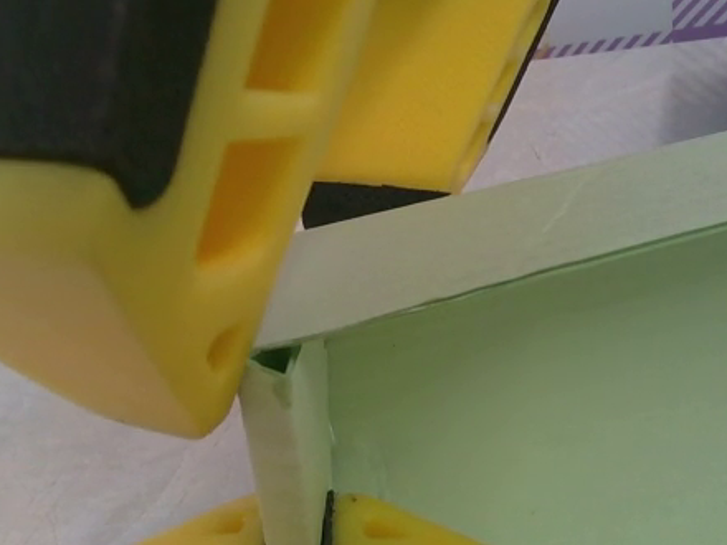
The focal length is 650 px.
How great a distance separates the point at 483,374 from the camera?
0.103 m

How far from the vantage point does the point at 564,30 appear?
1.730ft

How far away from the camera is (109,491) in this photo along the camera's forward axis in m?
0.212

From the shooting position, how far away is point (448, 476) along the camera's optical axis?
107 mm

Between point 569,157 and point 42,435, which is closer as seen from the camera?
point 42,435

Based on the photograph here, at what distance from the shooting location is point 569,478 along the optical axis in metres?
0.109

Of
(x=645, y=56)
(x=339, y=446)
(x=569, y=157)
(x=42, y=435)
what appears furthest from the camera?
(x=645, y=56)

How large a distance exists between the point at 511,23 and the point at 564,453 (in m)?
0.069

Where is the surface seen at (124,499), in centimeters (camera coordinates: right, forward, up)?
(-7.9, 20.7, -7.6)

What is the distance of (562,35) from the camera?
53.0 cm

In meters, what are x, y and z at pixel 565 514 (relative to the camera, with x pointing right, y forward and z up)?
(0.034, 0.111, -0.041)

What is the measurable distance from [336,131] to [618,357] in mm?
59

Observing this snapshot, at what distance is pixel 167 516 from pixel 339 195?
0.134 m

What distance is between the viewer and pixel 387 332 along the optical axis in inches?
3.97

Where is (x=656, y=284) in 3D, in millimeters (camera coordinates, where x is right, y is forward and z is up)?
(45, 105, -2)

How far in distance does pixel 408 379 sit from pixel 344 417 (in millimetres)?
12

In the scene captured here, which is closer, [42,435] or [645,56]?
[42,435]

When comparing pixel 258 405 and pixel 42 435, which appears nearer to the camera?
pixel 258 405

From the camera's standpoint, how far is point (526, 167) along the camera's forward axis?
0.334 meters

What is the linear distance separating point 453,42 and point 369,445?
2.58 inches

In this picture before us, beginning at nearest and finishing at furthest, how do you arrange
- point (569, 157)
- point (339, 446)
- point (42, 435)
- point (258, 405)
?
point (258, 405) < point (339, 446) < point (42, 435) < point (569, 157)

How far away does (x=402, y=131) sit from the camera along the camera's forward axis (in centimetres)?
10.9
